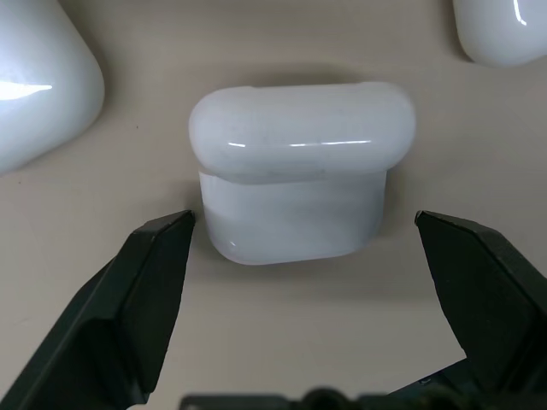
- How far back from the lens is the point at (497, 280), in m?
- I'd say 0.066 meters.
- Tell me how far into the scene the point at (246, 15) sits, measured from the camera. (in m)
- Looks like 0.078 meters.
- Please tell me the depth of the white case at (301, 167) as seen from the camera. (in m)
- Approximately 0.071 meters.
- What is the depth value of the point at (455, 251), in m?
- Its depth is about 0.080 meters.
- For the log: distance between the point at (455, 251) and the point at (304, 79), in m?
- 0.056 meters or so.
